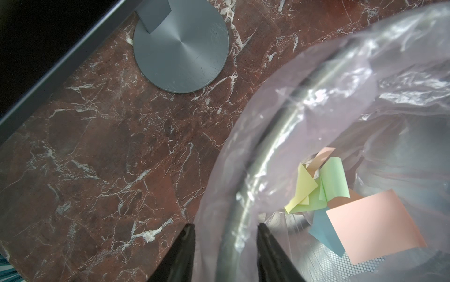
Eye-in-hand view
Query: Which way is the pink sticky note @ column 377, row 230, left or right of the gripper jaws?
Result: right
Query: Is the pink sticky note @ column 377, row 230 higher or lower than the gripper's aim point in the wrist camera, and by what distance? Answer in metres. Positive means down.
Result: +0.069
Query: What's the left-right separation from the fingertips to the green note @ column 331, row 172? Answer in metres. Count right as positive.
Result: +0.150
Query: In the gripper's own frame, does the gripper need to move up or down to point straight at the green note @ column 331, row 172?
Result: down
